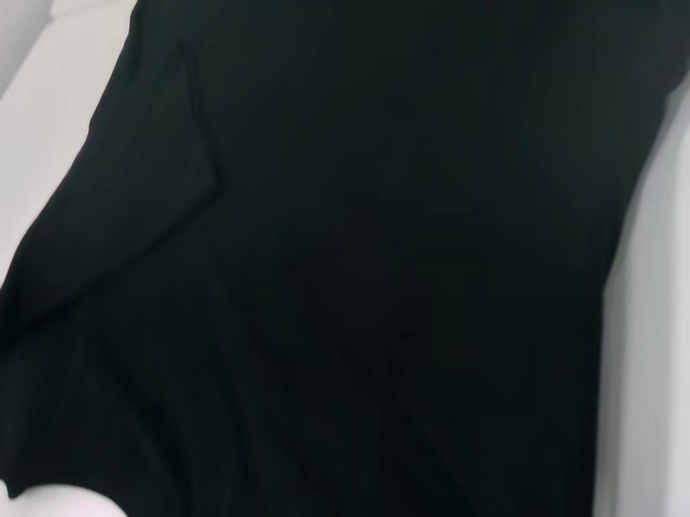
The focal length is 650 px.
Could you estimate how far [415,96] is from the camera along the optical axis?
0.338 meters

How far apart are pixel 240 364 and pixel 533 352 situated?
0.500 ft

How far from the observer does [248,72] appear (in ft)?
1.461

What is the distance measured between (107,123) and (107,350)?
0.703 feet

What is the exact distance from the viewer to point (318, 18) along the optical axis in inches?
16.74

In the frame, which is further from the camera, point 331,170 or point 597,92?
point 331,170

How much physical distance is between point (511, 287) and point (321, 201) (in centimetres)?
12.2

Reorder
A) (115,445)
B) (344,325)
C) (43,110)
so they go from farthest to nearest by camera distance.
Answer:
(43,110)
(115,445)
(344,325)

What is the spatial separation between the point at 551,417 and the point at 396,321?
79 mm

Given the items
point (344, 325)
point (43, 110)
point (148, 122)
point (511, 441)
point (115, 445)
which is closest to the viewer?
point (511, 441)

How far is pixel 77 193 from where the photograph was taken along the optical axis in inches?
20.06

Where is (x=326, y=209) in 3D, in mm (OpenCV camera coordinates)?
(-13, -27, 342)

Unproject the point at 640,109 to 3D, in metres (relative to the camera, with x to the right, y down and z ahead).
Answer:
(0.115, -0.060, 0.262)

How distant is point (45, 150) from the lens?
1.959 ft

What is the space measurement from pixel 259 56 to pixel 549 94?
0.745 feet

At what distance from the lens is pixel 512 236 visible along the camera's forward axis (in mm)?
272

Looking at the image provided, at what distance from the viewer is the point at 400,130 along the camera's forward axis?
1.094 feet

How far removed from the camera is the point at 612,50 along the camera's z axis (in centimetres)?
28.1

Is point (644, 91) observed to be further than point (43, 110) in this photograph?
No

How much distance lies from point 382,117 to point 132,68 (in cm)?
30.0

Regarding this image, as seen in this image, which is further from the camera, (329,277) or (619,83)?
(329,277)

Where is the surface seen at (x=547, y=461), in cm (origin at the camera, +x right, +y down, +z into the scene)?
(7.0, 7.2, 23.5)

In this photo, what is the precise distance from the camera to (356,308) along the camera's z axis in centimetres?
30.6
